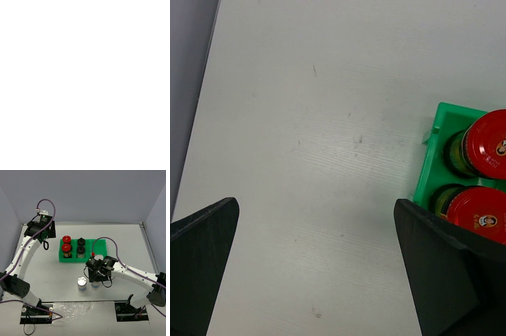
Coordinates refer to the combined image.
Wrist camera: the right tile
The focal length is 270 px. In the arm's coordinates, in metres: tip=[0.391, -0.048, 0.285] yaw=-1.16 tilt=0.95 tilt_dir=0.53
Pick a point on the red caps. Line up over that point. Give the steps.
Red caps: pixel (497, 168)
Where the gripper would land: (350, 194)
Offset right in the picture: about 0.145 m
Offset up in the picture: about 0.027 m
Picture right, in the arm's axes = (cos(yaw), sin(yaw)) = (cos(-1.16), sin(-1.16)) = (0.399, -0.917)
Picture up, in the arm's axes = (-sin(yaw), cos(yaw)) = (0.917, 0.399)
Move = offset right * picture right + offset up * picture up = 0.145 * (0.399, -0.917) + 0.027 * (0.917, 0.399) = (0.083, -0.122) m
Goal = tip + move = (0.391, -0.048) + (0.083, -0.122) = (0.474, -0.170) m
Distance to move = sqrt(0.083^2 + (-0.122)^2) = 0.148 m
Lined up before the move (within 0.02 m)? 0.148 >= 0.02, so no
